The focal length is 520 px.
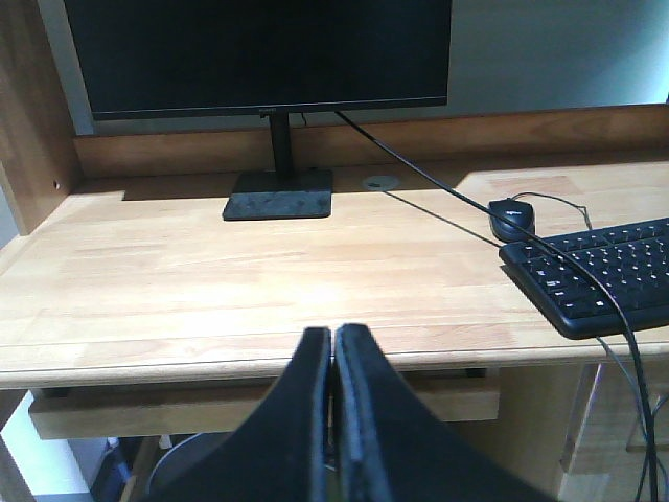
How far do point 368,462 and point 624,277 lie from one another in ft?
1.994

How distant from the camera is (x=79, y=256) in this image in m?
0.745

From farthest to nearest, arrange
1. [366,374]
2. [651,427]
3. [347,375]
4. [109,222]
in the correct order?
[109,222] → [651,427] → [347,375] → [366,374]

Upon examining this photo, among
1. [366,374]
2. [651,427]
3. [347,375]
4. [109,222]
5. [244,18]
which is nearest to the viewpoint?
[366,374]

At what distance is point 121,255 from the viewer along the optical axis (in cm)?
74.4

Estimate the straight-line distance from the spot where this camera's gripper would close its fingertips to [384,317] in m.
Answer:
0.474

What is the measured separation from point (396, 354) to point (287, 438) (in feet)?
1.582

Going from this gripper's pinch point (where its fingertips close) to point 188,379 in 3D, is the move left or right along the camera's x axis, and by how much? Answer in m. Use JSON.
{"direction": "left", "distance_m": 0.152}

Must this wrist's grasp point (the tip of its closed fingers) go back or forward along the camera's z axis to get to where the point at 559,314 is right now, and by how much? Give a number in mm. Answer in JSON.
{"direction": "forward", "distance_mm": 429}

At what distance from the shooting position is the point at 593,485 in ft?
2.163

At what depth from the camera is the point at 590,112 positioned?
955 millimetres

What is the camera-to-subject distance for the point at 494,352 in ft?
1.749

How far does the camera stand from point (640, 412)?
53.0cm

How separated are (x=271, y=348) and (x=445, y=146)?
57.6cm

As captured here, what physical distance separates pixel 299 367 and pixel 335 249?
643mm

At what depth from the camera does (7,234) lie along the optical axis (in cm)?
81.2

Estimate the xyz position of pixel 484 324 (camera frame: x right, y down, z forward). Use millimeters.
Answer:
(164, 99, 568)

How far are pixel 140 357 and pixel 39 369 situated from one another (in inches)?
4.07

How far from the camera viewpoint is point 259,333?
1.895 feet

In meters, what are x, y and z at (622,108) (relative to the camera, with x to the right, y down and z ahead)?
(0.525, -0.230, 0.953)

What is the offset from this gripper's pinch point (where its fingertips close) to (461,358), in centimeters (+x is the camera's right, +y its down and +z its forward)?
(13.0, 9.8, 41.4)

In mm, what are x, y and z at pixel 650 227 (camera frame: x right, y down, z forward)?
(403, -8, 666)

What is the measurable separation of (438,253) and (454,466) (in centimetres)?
64.0

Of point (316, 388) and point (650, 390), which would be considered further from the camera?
point (650, 390)

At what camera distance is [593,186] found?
85.1 centimetres

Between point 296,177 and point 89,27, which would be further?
point 296,177

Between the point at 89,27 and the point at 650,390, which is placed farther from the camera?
the point at 89,27
